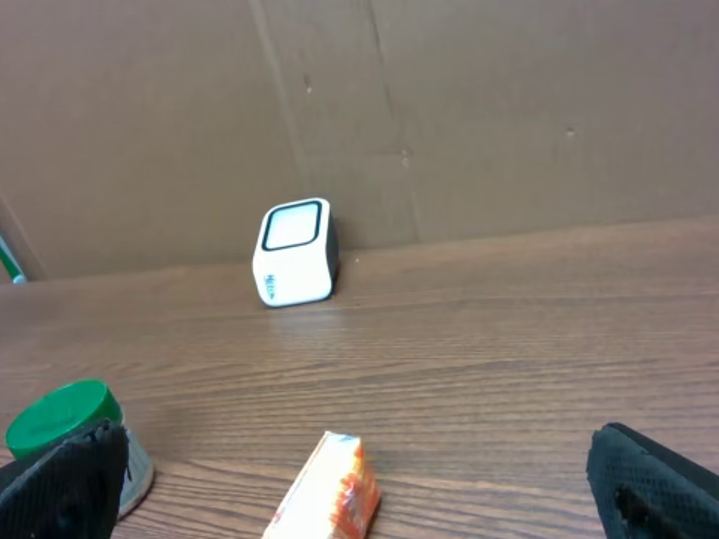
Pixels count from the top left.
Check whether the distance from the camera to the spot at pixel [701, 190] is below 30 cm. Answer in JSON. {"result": false}
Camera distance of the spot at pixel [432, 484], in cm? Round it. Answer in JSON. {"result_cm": 31}
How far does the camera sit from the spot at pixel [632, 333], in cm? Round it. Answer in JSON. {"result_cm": 39}
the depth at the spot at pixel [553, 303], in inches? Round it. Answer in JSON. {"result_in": 18}
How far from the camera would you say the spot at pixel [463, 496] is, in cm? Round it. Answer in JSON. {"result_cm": 30}
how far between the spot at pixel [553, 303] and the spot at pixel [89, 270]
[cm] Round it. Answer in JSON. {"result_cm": 83}
